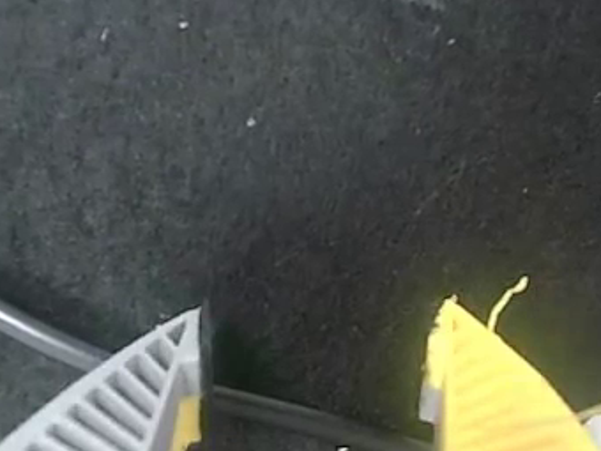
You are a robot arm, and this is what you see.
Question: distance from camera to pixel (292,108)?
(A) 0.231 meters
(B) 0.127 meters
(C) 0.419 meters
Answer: (B) 0.127 meters

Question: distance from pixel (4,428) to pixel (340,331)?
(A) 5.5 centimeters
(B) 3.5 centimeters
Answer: (A) 5.5 centimeters

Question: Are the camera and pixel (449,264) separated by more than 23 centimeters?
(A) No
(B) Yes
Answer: (A) No

